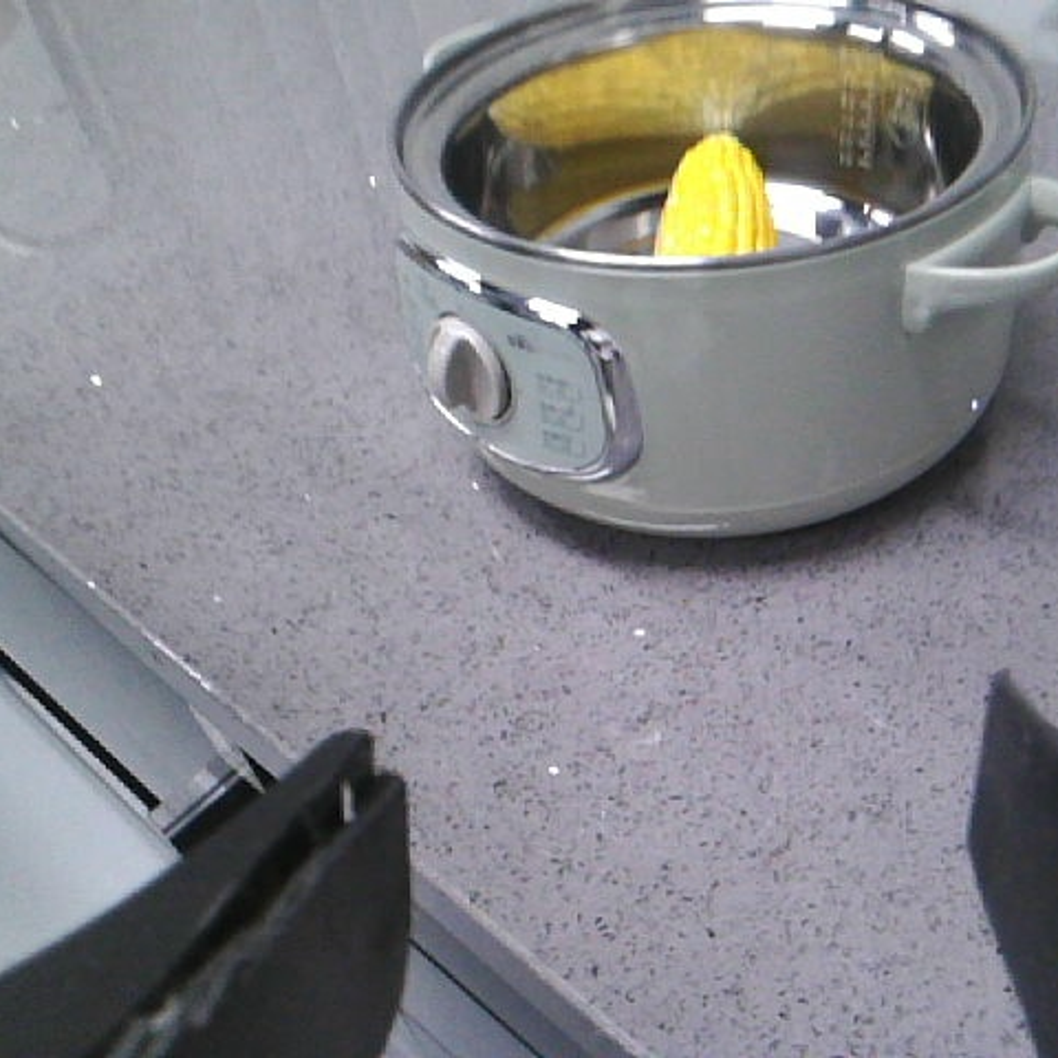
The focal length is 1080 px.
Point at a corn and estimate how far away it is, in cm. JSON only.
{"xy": [719, 208], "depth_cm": 44.2}
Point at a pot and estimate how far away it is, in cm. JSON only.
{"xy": [763, 391], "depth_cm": 35.6}
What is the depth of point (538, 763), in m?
0.364
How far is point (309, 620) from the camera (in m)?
0.418
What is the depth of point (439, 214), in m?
0.368
